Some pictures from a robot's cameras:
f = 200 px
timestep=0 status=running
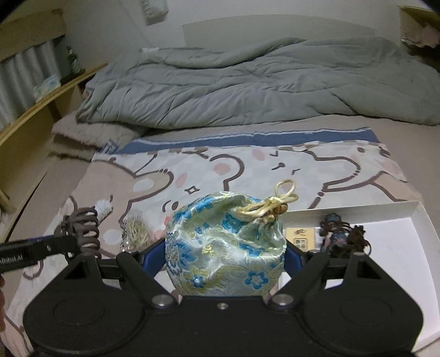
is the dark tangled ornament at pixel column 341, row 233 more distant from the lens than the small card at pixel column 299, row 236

No.

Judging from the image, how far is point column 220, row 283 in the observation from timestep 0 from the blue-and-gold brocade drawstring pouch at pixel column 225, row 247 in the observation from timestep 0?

Approx. 2.0 cm.

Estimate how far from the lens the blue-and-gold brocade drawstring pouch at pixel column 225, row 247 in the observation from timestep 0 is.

Approx. 10.7 cm.

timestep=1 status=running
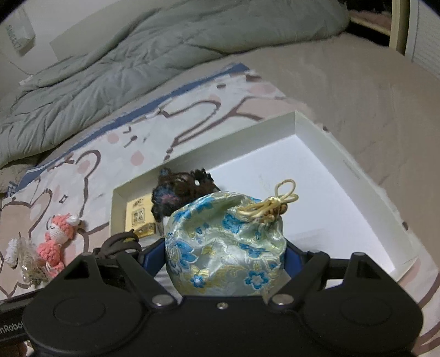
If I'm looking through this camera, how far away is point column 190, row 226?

Approx. 11.4 cm.

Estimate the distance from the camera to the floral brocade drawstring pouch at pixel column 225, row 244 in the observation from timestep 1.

Approx. 10.8 cm.

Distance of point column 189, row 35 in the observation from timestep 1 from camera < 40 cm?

No.

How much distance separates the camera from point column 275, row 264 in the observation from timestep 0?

Approx. 10.4 cm.

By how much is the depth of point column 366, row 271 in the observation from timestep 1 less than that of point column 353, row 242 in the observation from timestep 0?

19.5 cm.

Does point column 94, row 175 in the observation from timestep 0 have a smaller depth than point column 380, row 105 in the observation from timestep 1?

No.

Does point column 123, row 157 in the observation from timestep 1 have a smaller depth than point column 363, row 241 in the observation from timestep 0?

No.

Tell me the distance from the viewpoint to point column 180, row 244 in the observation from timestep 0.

Approx. 10.9 cm.

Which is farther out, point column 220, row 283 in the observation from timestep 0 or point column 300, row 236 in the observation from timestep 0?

Point column 300, row 236 in the observation from timestep 0.

